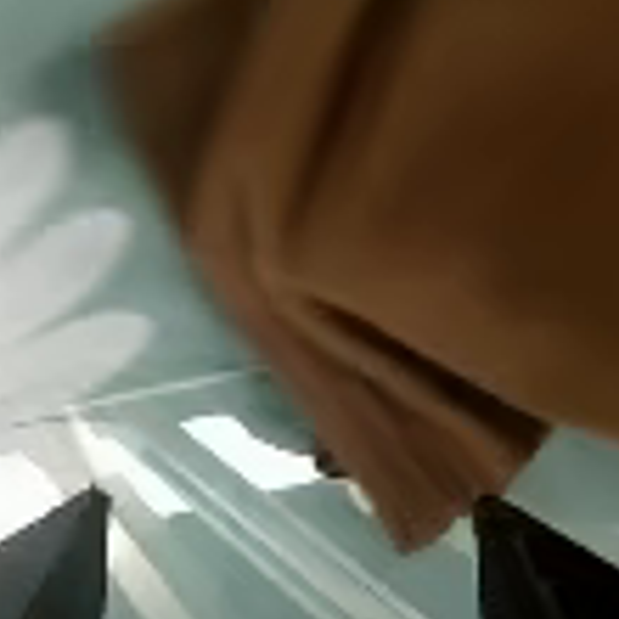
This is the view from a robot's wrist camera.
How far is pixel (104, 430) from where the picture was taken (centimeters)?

22.4cm.

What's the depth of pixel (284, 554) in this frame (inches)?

10.2in.

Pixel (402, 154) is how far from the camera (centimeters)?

22.4cm.

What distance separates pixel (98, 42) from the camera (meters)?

0.201m.

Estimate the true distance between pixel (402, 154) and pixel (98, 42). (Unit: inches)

2.1in.

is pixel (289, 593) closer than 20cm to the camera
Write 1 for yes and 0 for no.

0

